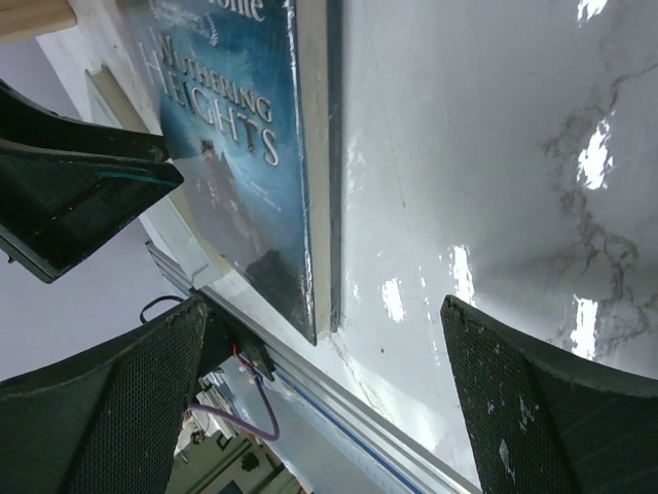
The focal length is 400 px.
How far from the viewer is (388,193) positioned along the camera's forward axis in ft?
0.530

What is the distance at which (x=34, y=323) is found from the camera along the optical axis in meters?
0.656

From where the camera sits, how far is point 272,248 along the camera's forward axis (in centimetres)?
22.7

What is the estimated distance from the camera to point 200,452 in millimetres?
5272

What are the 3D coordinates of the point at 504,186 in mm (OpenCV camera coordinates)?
(53, -18, 120)

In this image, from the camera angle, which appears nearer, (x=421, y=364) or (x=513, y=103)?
(x=513, y=103)

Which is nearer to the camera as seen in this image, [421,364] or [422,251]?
[422,251]

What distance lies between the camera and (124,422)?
0.090m

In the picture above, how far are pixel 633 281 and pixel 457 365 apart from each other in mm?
55

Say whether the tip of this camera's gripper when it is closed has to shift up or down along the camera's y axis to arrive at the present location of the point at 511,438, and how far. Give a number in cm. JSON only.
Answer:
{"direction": "down", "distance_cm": 2.4}

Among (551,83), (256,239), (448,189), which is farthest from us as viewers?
(256,239)

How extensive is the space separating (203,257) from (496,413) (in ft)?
1.075

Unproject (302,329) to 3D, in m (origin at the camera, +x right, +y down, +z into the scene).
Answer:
(-0.016, 0.053, 0.262)

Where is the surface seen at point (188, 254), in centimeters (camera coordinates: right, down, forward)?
(-14.6, 0.7, 42.5)

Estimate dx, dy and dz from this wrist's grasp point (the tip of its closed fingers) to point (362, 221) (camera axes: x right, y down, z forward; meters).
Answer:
(0.018, -0.033, 0.037)

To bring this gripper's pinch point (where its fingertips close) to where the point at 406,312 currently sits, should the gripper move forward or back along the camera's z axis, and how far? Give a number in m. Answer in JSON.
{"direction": "forward", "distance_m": 0.050}

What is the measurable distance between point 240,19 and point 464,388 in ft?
0.470

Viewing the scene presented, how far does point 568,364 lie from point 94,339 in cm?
81.1

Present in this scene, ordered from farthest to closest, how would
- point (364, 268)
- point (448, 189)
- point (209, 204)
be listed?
point (209, 204)
point (364, 268)
point (448, 189)

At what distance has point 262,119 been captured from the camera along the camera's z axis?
161 mm

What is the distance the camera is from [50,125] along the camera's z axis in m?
0.255

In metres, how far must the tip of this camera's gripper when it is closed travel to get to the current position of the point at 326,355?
0.186

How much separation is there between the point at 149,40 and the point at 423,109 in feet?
0.506

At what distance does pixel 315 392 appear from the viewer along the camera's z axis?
399mm

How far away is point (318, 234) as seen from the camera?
0.633ft

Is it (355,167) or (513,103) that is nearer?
(513,103)

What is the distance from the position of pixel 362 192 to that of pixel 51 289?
688 mm
